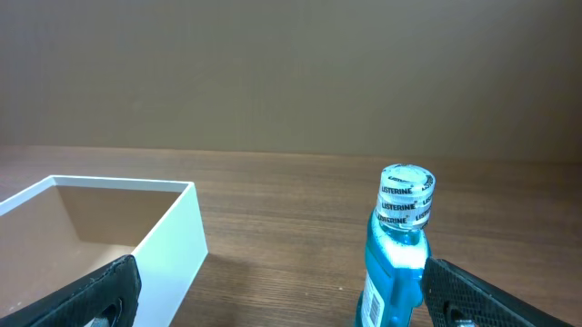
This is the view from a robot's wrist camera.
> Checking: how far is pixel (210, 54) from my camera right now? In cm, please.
Roughly 55.8 centimeters from the viewpoint.
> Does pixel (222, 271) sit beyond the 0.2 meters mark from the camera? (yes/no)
yes
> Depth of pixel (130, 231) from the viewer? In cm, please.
Maybe 36.5 centimeters.
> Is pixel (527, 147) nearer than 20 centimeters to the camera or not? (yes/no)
no
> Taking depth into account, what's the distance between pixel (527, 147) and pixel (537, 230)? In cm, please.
They're about 22.7 centimeters apart.
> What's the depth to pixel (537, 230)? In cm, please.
38.9 centimeters, roughly.
